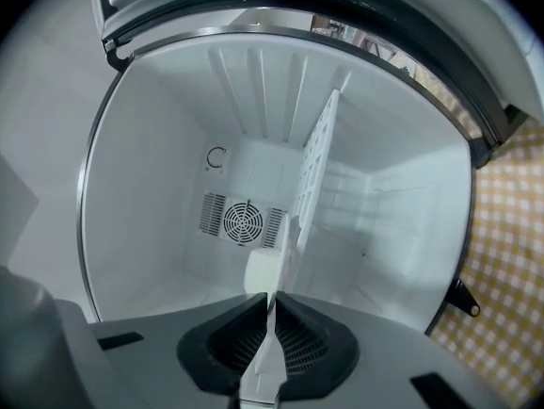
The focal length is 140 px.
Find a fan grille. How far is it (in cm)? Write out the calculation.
Position in the image: (244, 223)
Edge pixels: (228, 208), (256, 236)
Size in pixels = sqrt((256 - 228)^2 + (236 - 208)^2) = 40 px
True size: about 8.2 cm
Depth = focal length * true size / size in pixels = 140 * 8.2 / 40 = 28.7 cm
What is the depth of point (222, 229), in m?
0.293
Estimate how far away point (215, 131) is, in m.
0.250
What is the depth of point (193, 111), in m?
0.183
